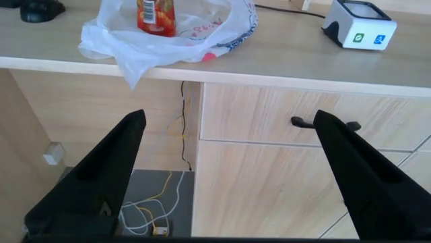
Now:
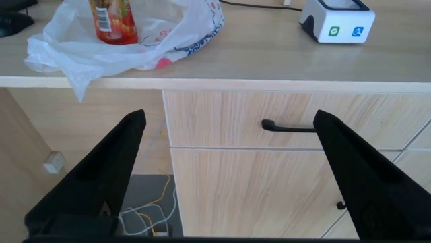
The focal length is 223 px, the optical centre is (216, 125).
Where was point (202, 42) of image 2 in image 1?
[240, 40]
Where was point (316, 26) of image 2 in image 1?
[341, 32]
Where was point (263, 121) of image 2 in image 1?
[293, 117]
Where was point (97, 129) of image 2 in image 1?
[102, 122]
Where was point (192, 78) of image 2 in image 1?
[236, 73]
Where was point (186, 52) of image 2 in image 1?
[228, 49]
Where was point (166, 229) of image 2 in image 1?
[166, 224]
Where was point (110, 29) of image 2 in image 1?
[154, 21]
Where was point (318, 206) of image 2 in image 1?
[326, 203]
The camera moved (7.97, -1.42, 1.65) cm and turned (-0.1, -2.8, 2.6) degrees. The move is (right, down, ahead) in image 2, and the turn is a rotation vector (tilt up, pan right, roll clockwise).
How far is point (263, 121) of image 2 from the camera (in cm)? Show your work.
In image 1: (293, 117)
Lens distortion: small
Corrected for the turn = (293, 117) rotated by (0.1, 2.8, -2.6) degrees = (305, 113)
Shift in x = 305 - 263 = 42 px
Pixels from centre = 305 - 216 = 89 px
Depth = (focal length · move right - pixels from centre · move ahead) / shift = (223 · 7.97 - 89 · 1.65) / 42 = (1777.31 - 146.85) / 42 = 1630.46 / 42 = 38.8 cm
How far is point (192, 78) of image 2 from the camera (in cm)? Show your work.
In image 1: (236, 73)
Lens distortion: small
Corrected for the turn = (236, 73) rotated by (0.1, 2.8, -2.6) degrees = (245, 71)
Shift in x = 245 - 192 = 53 px
Pixels from centre = 245 - 216 = 29 px
Depth = (focal length · move right - pixels from centre · move ahead) / shift = (223 · 7.97 - 29 · 1.65) / 53 = (1777.31 - 47.85) / 53 = 1729.46 / 53 = 32.6 cm
